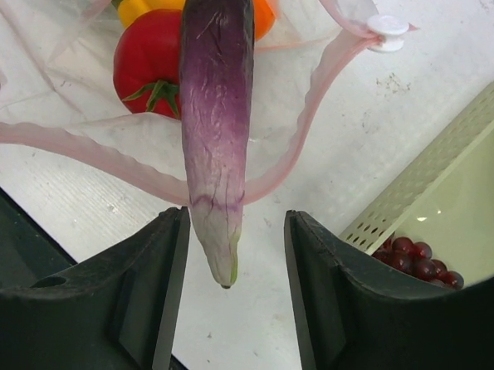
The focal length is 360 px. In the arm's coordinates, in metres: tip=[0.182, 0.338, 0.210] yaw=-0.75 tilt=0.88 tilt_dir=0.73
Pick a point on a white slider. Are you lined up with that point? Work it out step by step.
White slider: pixel (385, 25)
Going straight down, the gripper lands at: (231, 209)
Offset right in the picture ~ 0.054 m
Offset up in the picture ~ 0.072 m
Picture right, in the arm's axes = (cos(yaw), sin(yaw)) = (cos(-0.75), sin(-0.75)) = (0.732, -0.682)
Picture up, in the arm's axes = (-sin(yaw), cos(yaw)) = (0.682, 0.732)
Move = offset right * picture right + offset up * picture up = 0.054 * (0.732, -0.682) + 0.072 * (0.682, 0.732) = (0.089, 0.016) m
Target = tip + move = (0.182, 0.338) + (0.089, 0.016) = (0.271, 0.354) m
Distance to move = sqrt(0.089**2 + 0.016**2) = 0.090 m
Lined up (within 0.02 m)? 0.090 >= 0.02, so no
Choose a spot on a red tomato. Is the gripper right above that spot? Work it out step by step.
Red tomato: pixel (145, 59)
Going straight down, the gripper lands at: (231, 209)
Offset right in the picture ~ -0.049 m
Offset up in the picture ~ 0.088 m
Picture right, in the arm's axes = (cos(yaw), sin(yaw)) = (cos(-0.75), sin(-0.75)) = (0.732, -0.682)
Picture up, in the arm's axes = (-sin(yaw), cos(yaw)) = (0.682, 0.732)
Move = offset right * picture right + offset up * picture up = -0.049 * (0.732, -0.682) + 0.088 * (0.682, 0.732) = (0.024, 0.098) m
Target = tip + move = (0.182, 0.338) + (0.024, 0.098) = (0.206, 0.436) m
Distance to move = sqrt(0.024**2 + 0.098**2) = 0.101 m
Lined up (within 0.02 m)? 0.101 >= 0.02, so no
